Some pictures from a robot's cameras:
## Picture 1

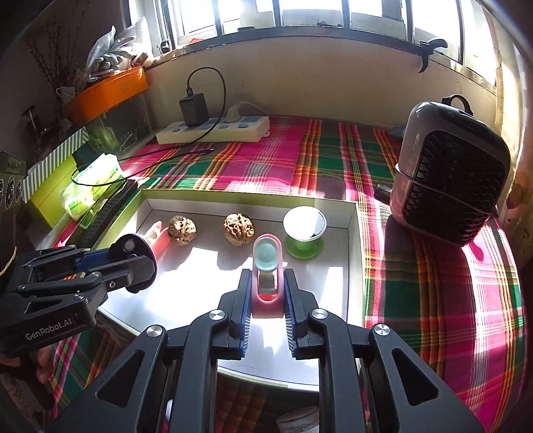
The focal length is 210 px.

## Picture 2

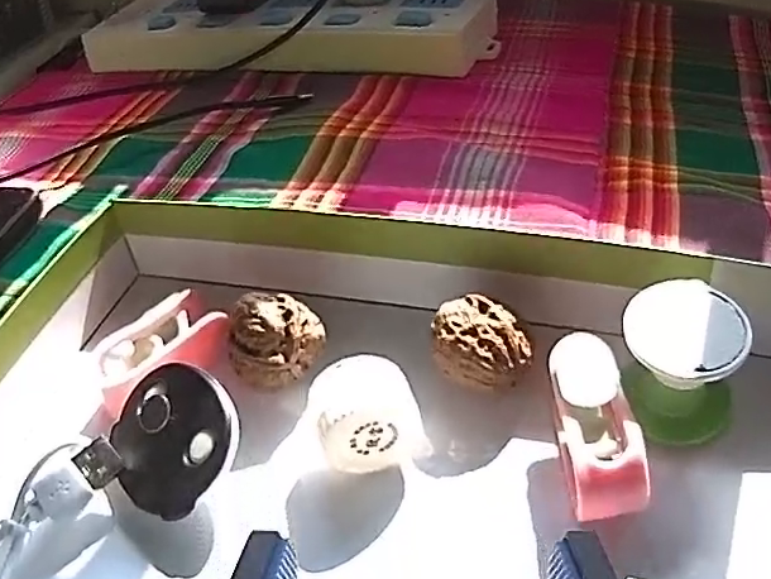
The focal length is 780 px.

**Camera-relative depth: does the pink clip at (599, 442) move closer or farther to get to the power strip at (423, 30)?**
farther

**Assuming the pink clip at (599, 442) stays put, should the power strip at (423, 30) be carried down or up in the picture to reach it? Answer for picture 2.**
down

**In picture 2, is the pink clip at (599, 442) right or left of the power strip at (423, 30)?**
right

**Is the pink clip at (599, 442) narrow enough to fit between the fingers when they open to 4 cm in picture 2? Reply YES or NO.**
YES

